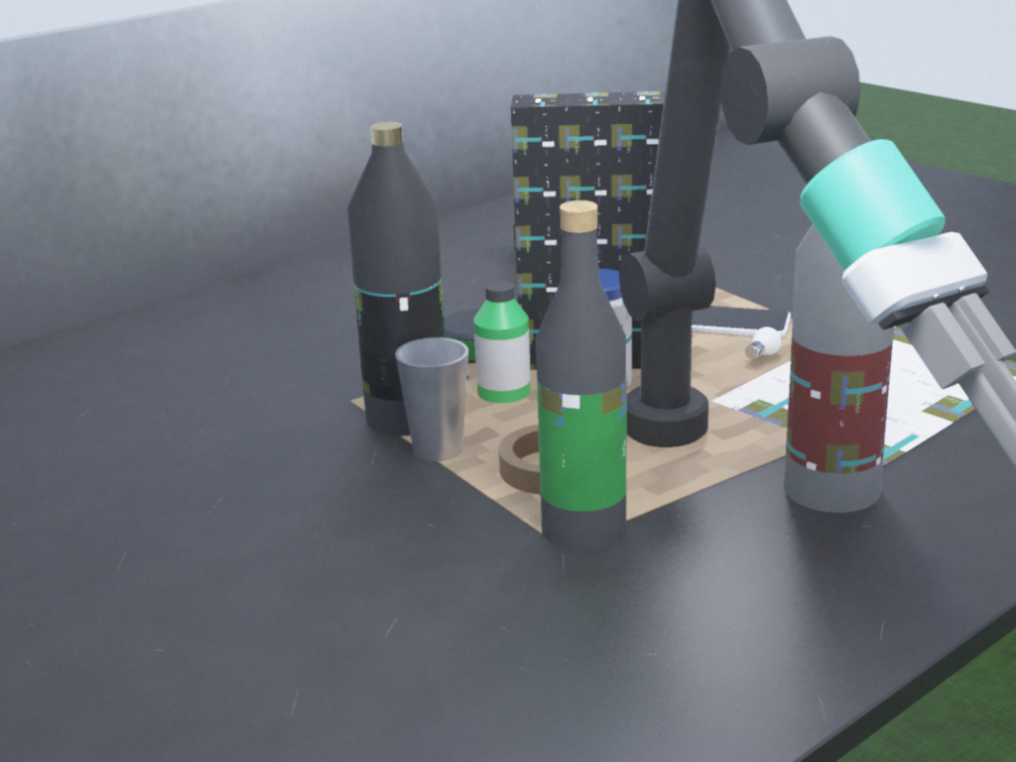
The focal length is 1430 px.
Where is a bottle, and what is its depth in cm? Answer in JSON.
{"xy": [833, 389], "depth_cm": 124.1}
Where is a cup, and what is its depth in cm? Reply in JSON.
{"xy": [435, 395], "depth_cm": 136.6}
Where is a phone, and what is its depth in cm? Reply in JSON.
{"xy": [739, 320], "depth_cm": 167.9}
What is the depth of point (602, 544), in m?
1.244
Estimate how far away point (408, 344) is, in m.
1.401
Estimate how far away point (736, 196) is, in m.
2.137
